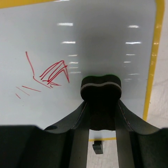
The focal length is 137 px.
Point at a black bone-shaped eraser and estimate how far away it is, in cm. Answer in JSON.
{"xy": [101, 88], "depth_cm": 13.3}
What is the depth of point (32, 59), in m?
0.121
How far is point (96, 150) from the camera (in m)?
0.233
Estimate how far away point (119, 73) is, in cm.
14.2
